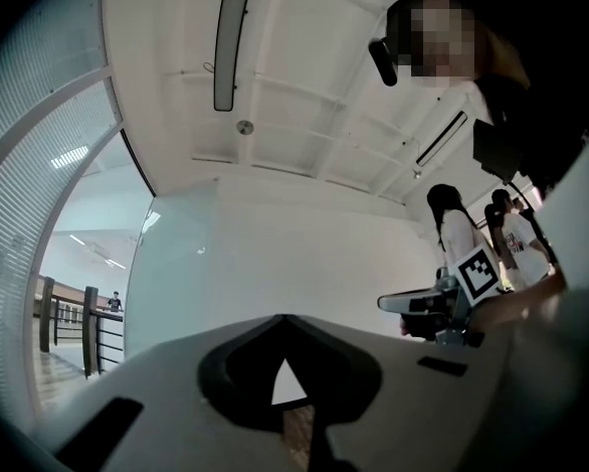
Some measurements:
Checking: how far is pixel [370, 203] from my camera right now (feet)? Roughly is fine. Return JSON.
Answer:
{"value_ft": 11}
In three-dimensional space, how far apart are pixel [289, 250] and pixel [370, 203] (feet)? Roughly is fine. Return JSON.
Answer:
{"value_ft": 8}
Depth reading at pixel [289, 250] (feet)? Roughly is fine. Return JSON.
Answer:
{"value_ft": 6}
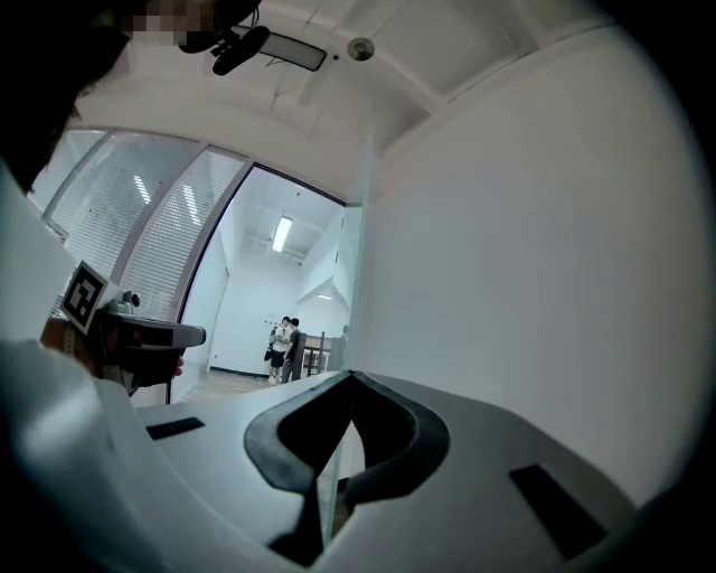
Checking: how far is pixel [239, 150] from my camera right now (feet)? Roughly is fine. Return JSON.
Answer:
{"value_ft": 3}
In three-dimensional space, how far apart are pixel [242, 176] and pixel [201, 260] (feet)? Roughly is fine. Return JSON.
Answer:
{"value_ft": 2}
Depth reading at pixel [285, 194] (feet)? Roughly is fine. Return JSON.
Answer:
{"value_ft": 10}
